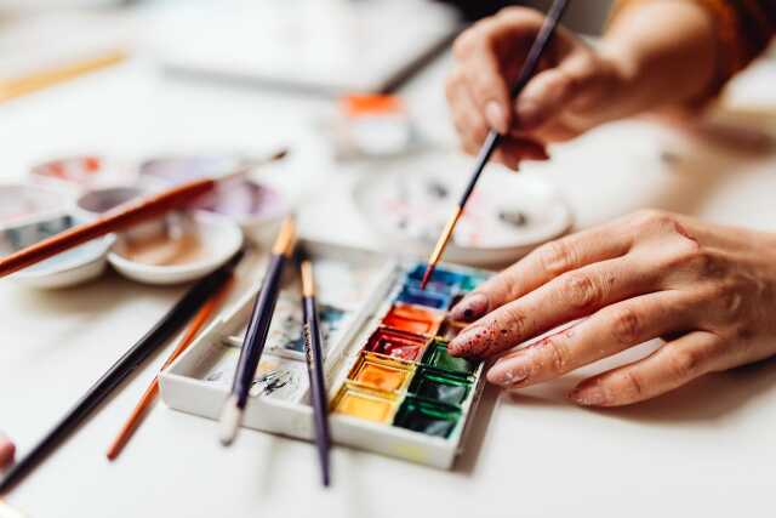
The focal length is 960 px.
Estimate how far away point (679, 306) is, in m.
0.39
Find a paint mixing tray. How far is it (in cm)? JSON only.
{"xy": [357, 362], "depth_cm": 37.9}
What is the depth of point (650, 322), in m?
0.38
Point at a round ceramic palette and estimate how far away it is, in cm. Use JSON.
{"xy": [483, 221], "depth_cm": 51.4}
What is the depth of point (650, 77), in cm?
58.6
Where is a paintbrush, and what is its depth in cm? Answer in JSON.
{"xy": [257, 333], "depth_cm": 37.2}
